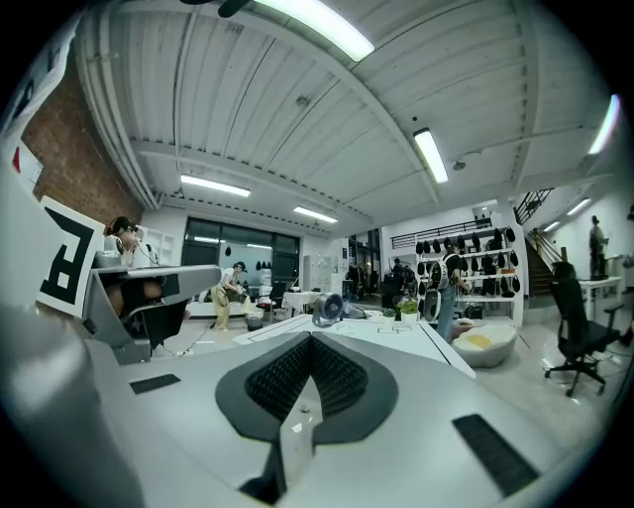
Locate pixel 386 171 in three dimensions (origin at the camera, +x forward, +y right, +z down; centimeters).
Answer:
(222.6, 130.2, -154.0)

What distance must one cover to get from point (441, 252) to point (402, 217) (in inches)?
60.96

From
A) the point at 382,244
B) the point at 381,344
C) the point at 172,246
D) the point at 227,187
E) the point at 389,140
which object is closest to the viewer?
the point at 381,344

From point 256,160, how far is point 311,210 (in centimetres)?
149.5

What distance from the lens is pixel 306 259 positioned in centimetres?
478.5

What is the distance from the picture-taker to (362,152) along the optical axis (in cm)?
189.2

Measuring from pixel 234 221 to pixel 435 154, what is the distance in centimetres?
451.9

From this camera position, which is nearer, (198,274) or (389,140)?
(198,274)

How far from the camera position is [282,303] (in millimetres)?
3386

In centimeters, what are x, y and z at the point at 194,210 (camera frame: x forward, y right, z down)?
(318.8, -302.8, -126.1)

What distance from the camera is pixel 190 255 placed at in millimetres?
3273

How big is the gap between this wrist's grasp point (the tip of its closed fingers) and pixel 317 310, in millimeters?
682

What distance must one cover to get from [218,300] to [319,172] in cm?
301.1

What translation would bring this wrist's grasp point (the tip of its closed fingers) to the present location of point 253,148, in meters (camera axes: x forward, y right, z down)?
(1.709, -0.855, -1.684)

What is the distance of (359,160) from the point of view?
2.061 m

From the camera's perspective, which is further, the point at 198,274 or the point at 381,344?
the point at 381,344

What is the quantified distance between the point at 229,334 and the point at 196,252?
239.5 centimetres

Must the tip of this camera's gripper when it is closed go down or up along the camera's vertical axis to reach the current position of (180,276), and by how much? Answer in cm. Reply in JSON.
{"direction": "up", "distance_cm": 3.7}

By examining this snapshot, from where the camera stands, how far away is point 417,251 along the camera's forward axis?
2765 millimetres

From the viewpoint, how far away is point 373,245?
5726mm

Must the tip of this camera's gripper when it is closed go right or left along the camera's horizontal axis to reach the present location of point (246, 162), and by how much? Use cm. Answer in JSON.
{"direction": "left", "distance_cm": 107.1}

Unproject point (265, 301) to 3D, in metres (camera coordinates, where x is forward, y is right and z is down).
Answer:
(3.498, -1.121, 1.011)

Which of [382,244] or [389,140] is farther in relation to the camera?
[382,244]

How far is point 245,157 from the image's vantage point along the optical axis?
197.6 cm

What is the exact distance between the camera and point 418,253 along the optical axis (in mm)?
2752

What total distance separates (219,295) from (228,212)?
2268 millimetres

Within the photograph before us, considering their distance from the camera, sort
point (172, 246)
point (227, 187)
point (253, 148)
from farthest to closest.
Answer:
point (172, 246) > point (227, 187) > point (253, 148)
